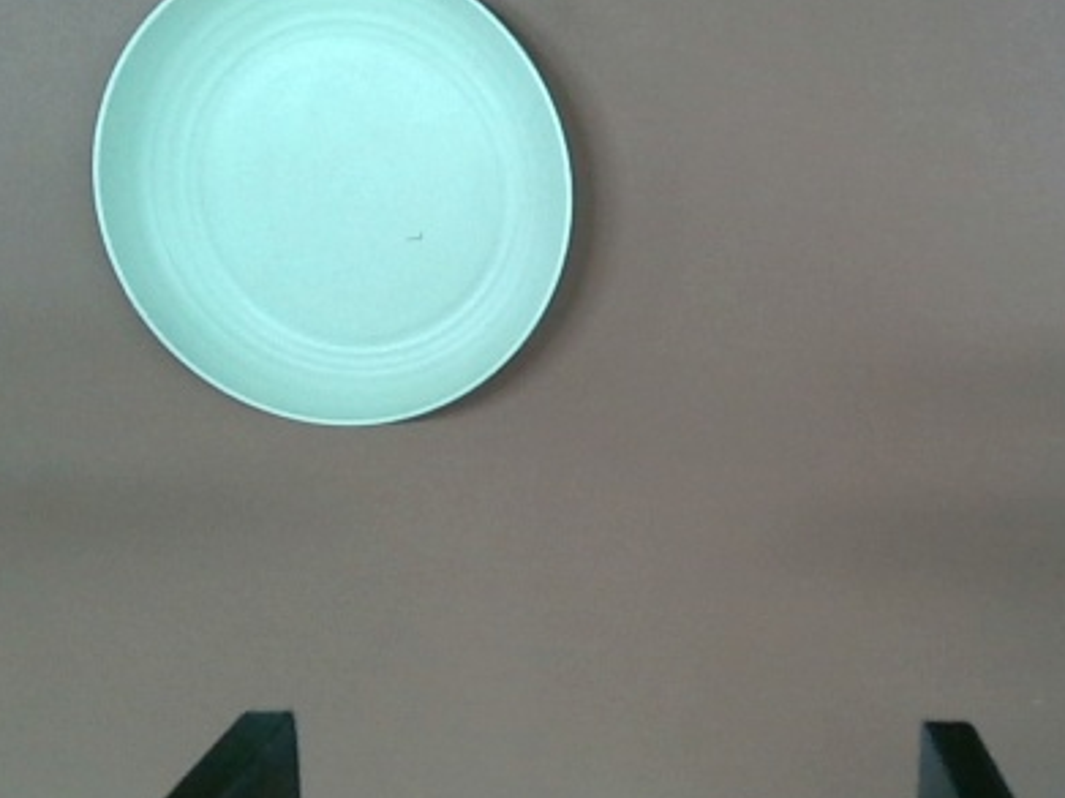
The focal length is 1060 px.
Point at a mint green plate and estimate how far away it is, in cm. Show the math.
Location: (333, 181)
Edge pixels: (96, 183), (570, 183)
Apparent span = 570 - 96 = 474 px
True span ≈ 22.5 cm
Depth = focal length * true span / apparent span = 1060 * 22.5 / 474 = 50.3 cm
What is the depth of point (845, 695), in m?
0.569
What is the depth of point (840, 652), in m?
0.564
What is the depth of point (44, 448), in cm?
54.8
